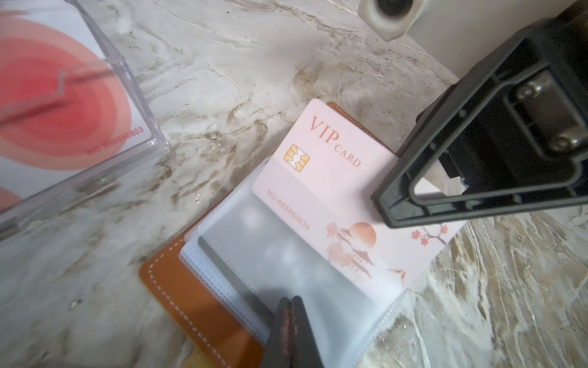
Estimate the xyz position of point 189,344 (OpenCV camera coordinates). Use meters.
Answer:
(-0.044, 0.062, 0.091)

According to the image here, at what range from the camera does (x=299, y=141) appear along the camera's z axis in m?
0.100

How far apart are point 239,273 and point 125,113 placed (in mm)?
96

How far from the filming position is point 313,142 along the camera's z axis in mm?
99

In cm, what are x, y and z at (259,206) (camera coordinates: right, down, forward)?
(-1.7, 0.7, 11.3)

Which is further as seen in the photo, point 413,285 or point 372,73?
point 372,73

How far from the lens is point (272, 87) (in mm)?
182

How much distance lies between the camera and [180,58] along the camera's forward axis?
16.6 cm

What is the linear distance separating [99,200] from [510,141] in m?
0.190

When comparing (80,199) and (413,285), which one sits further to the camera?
(413,285)

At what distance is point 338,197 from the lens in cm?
9.5

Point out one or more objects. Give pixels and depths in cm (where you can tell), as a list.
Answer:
- clear plastic case [133, 105]
- pale pink credit card [331, 178]: 9.6 cm
- tan leather card holder [178, 287]: 9.4 cm

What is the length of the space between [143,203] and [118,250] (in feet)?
0.078

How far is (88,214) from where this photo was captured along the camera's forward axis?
0.101 m

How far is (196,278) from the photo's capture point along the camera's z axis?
3.81 inches

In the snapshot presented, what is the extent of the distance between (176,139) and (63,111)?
0.050m

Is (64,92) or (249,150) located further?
(249,150)

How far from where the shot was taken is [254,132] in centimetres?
15.3
